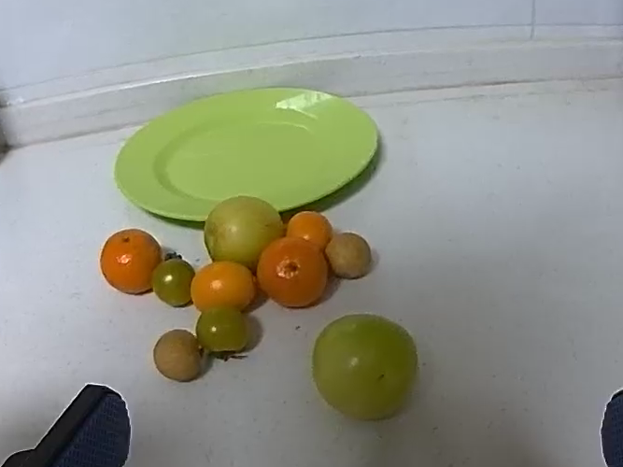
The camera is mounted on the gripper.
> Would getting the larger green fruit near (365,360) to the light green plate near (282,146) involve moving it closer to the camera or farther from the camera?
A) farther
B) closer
A)
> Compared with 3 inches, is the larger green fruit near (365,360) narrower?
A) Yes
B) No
A)
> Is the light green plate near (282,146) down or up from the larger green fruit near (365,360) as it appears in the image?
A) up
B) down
A)
